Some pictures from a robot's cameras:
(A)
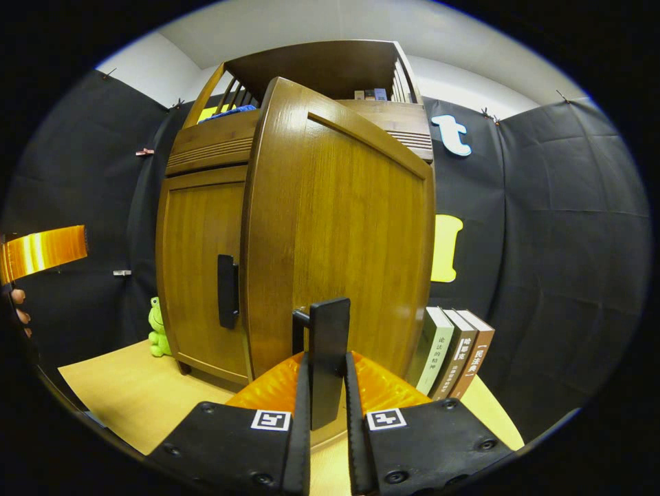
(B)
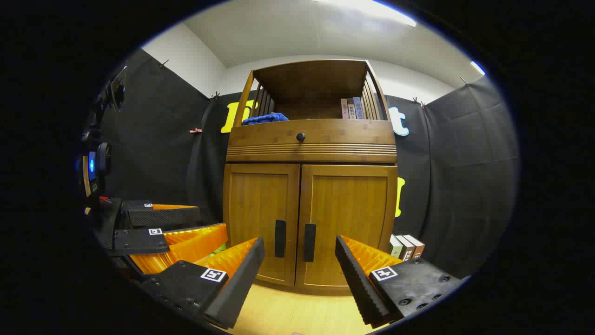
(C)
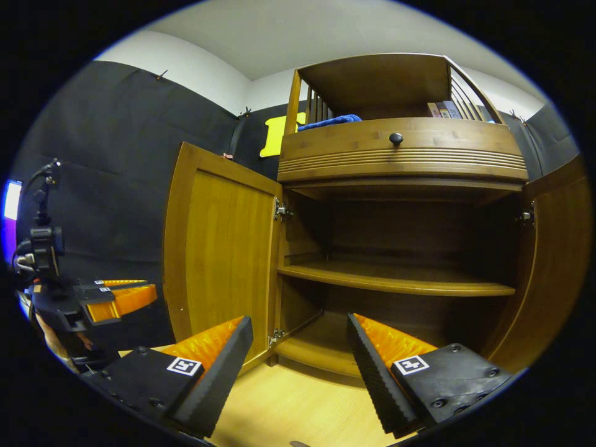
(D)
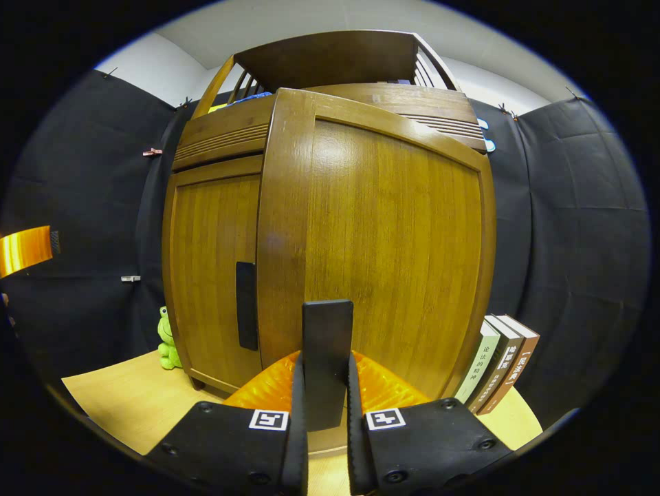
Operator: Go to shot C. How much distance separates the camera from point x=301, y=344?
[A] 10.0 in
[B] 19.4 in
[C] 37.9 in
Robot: B
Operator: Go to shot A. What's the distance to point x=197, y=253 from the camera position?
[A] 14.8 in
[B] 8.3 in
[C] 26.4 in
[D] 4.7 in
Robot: A
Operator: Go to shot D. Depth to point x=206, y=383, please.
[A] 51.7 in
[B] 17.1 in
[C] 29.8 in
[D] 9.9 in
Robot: B
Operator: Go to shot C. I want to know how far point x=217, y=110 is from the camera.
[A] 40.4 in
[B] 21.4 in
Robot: A
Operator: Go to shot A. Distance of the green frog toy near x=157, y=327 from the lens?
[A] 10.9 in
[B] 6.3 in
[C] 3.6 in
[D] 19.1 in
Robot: D
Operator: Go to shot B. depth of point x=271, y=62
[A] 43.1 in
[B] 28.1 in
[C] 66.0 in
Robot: C
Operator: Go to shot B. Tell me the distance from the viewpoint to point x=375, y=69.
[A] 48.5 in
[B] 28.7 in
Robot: A
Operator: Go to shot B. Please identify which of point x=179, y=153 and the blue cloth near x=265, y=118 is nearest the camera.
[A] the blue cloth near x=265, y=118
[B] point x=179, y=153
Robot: A
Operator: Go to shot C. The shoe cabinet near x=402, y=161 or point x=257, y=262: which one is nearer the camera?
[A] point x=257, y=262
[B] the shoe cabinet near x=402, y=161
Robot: B
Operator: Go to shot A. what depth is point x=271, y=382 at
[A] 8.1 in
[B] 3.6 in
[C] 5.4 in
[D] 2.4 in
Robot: B
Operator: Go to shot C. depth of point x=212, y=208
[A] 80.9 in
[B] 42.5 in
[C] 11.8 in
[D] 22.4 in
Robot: C
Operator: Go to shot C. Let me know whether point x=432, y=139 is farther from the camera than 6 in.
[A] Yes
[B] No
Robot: A
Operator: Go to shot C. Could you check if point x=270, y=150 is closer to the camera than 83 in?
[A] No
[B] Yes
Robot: B
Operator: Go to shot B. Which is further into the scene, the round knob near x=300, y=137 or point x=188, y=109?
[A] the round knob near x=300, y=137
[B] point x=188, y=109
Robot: B
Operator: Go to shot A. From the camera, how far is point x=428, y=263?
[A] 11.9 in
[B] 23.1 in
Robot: A
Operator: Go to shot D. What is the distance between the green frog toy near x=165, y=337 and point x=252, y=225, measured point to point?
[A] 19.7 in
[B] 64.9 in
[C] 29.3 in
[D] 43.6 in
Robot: A
